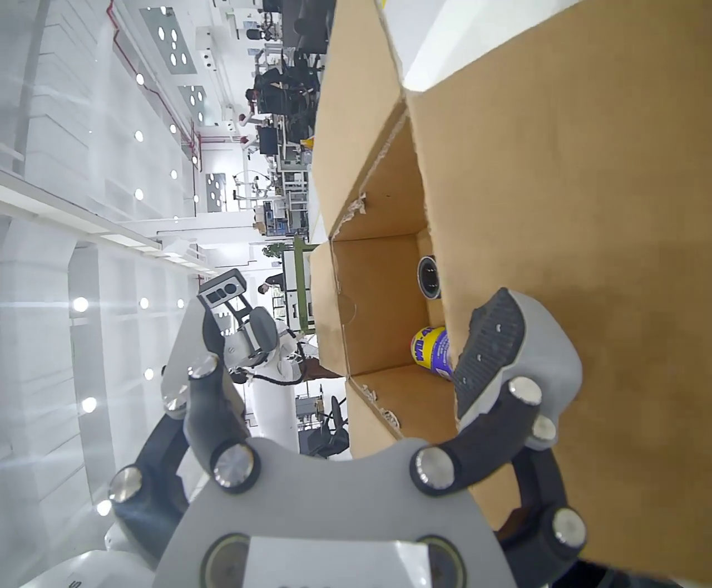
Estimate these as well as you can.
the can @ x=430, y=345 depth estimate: 33.9 cm.
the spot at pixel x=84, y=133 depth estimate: 388.9 cm.
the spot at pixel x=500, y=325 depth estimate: 8.2 cm.
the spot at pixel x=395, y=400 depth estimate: 29.8 cm.
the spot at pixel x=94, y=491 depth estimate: 373.4 cm.
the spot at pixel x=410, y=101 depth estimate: 13.8 cm.
